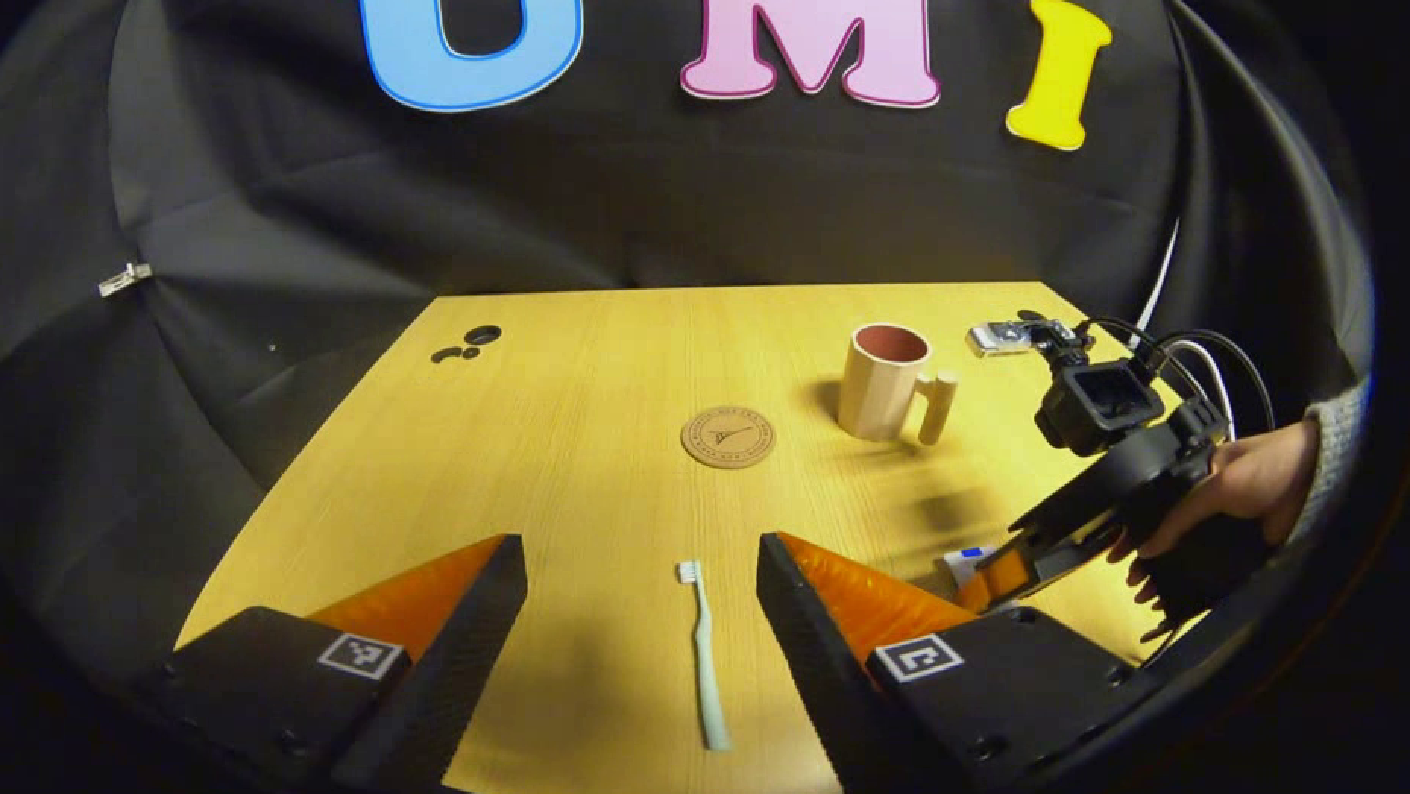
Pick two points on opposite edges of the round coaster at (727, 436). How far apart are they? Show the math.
True span: about 9.0 cm
Edge pixels: (680, 437), (774, 437)
Apparent span = 774 - 680 = 94 px
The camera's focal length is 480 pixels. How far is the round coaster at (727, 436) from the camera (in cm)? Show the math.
Distance = focal length * true span / apparent span = 480 * 9.0 / 94 = 46.0 cm
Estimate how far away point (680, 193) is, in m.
0.619
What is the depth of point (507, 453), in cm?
43.1
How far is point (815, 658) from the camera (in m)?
0.081
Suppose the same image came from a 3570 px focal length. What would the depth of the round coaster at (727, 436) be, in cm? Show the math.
Distance = focal length * true span / apparent span = 3570 * 9.0 / 94 = 341.8 cm
